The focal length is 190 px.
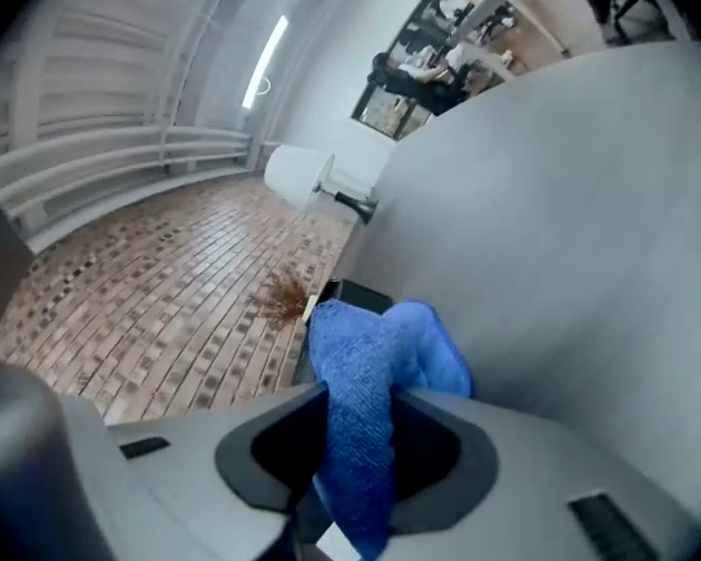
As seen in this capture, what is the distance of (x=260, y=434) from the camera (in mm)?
52

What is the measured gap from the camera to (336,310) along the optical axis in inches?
4.30

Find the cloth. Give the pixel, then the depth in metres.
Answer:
[373,376], 0.092 metres

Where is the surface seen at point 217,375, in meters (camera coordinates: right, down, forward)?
(-0.463, 0.326, 0.561)

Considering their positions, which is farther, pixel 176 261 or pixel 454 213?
pixel 176 261

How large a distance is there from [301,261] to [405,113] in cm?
332.3

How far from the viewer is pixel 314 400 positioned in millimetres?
82

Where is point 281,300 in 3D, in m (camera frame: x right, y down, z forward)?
(-0.212, 0.060, 0.577)

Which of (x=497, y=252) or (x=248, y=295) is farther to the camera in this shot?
(x=248, y=295)

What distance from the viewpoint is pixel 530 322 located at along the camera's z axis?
0.248ft

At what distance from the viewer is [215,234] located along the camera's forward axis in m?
1.142

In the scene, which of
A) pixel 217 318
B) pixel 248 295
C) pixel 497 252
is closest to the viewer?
pixel 497 252

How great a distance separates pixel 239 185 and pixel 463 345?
2.620 m

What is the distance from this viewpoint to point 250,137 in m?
2.382

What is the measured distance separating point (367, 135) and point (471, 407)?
11.948 ft

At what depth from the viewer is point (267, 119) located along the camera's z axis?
2280 mm

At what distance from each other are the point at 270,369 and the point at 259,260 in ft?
2.309

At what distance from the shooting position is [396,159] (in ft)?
1.933
